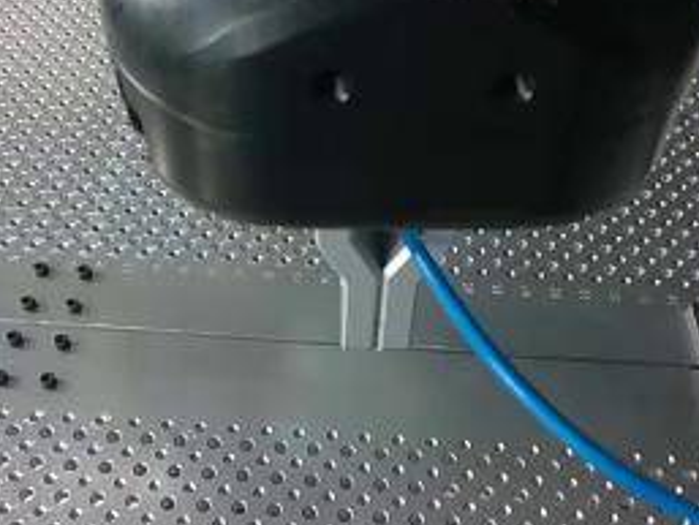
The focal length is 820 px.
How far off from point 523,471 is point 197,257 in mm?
265

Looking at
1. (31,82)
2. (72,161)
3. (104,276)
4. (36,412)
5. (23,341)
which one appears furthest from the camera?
(31,82)

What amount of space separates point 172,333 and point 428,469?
18.7cm

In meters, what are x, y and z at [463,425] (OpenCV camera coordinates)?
(0.069, 0.099, 0.501)

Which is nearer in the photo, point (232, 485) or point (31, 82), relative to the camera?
point (232, 485)

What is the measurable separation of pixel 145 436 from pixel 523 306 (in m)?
0.265

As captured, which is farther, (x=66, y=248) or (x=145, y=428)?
(x=66, y=248)

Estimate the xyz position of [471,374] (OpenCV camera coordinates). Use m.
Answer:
(0.078, 0.071, 0.528)

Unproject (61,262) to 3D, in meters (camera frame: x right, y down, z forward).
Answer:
(-0.202, 0.000, 0.572)

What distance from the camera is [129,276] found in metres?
0.568

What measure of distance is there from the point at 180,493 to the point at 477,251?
272mm

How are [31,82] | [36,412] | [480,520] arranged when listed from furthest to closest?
[31,82]
[36,412]
[480,520]

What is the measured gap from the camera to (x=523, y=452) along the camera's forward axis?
0.491m

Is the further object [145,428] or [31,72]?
[31,72]

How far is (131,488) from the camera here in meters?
0.461

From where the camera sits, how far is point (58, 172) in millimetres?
634

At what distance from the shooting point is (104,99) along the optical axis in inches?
27.50

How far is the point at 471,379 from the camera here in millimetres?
525

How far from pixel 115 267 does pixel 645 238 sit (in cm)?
38.4

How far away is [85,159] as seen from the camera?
64.7cm

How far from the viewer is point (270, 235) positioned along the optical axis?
60.2 cm

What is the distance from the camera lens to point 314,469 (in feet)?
1.561

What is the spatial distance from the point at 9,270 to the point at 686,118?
555 millimetres
